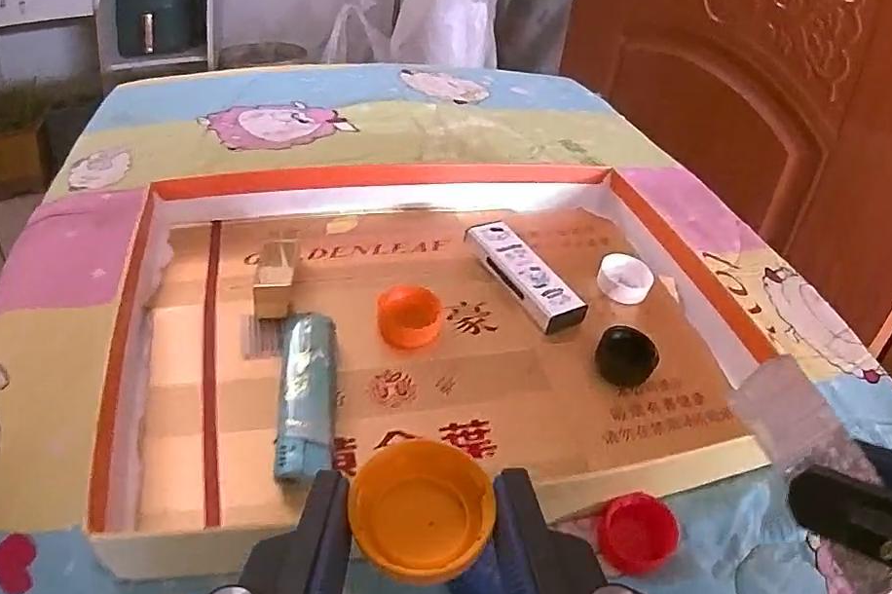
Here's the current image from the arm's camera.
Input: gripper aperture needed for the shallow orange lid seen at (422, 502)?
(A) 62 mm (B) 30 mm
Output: (B)
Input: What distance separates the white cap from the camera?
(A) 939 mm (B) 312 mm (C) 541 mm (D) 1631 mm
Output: (B)
